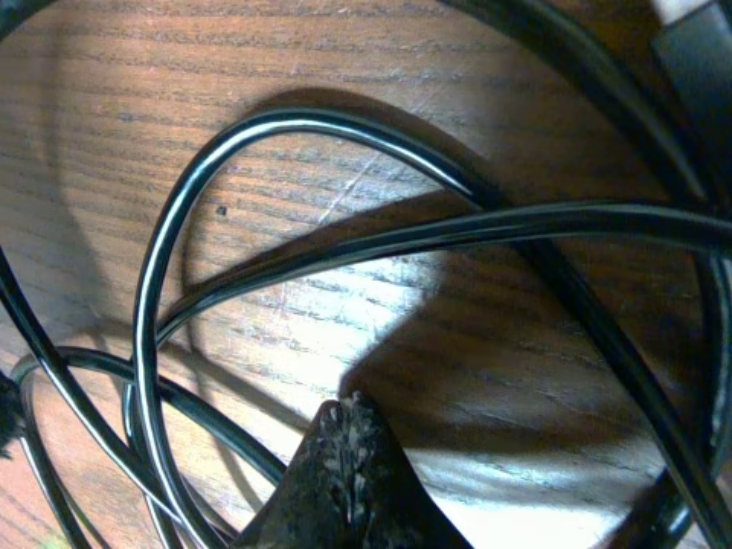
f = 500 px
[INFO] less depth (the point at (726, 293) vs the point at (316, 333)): The point at (726, 293).
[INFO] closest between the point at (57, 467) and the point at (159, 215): The point at (159, 215).
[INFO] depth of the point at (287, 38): 0.077 m.
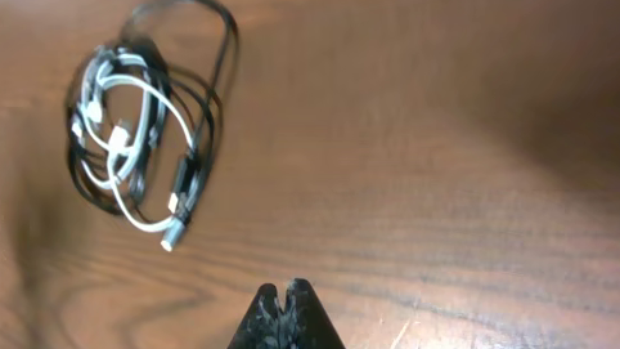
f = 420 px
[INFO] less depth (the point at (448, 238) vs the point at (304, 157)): The point at (448, 238).
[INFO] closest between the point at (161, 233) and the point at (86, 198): The point at (161, 233).
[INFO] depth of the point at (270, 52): 0.263 m.
